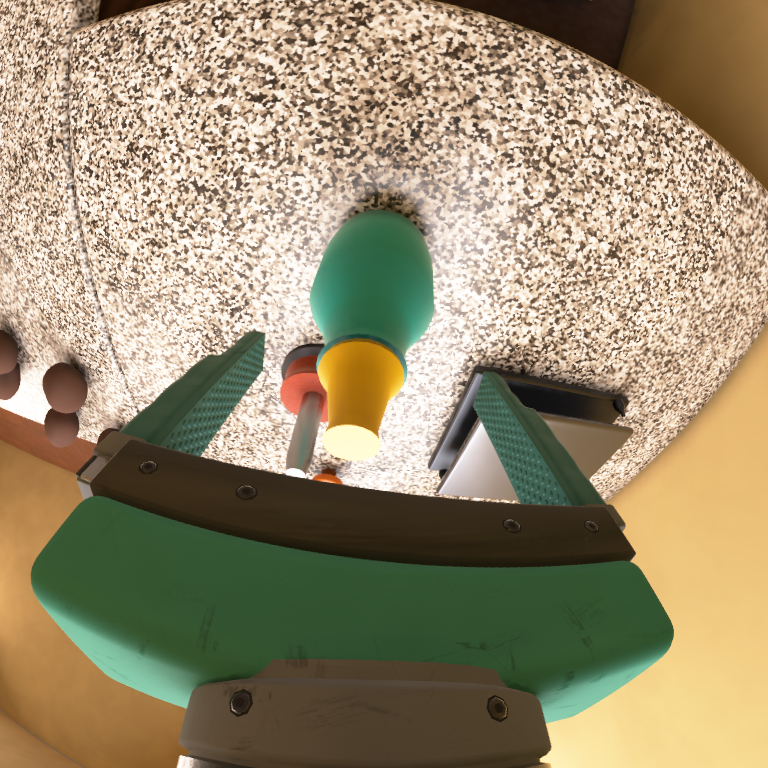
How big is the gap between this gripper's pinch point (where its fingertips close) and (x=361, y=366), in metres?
0.007

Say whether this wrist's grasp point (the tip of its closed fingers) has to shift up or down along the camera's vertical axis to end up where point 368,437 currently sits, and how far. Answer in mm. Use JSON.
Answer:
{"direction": "down", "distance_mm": 36}

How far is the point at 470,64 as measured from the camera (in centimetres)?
22.6

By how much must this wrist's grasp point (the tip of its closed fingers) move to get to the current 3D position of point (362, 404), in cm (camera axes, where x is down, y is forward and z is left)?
(1.9, -1.5, 0.5)

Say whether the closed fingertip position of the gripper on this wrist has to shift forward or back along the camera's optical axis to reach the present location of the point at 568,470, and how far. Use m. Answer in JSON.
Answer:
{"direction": "back", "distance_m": 0.088}

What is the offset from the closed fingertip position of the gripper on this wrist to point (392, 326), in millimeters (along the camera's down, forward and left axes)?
(-30, 28, -12)

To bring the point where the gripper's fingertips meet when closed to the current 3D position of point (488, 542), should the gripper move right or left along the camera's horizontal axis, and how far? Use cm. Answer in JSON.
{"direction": "right", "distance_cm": 2.8}

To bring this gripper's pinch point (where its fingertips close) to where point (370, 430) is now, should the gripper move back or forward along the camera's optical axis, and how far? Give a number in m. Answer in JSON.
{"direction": "back", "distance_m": 0.025}

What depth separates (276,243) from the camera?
0.365m

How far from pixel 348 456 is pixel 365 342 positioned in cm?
6.7

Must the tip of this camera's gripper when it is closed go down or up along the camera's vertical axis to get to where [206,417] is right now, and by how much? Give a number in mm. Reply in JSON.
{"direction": "down", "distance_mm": 21}

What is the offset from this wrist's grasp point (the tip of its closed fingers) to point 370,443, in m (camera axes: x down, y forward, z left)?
(0.040, -0.018, 0.001)

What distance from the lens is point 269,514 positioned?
0.213 ft

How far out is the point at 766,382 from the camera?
0.355 metres

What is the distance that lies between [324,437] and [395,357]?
0.066m

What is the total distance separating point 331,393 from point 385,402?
0.032 meters

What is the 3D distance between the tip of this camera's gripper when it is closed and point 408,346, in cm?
6.2

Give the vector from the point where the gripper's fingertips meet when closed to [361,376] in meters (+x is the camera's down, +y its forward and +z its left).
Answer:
(0.004, -0.004, 0.006)

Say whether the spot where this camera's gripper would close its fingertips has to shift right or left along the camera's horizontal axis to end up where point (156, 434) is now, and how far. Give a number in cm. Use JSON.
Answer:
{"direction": "left", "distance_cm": 6.3}

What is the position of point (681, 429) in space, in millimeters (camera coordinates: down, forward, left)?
(92, 548, -599)
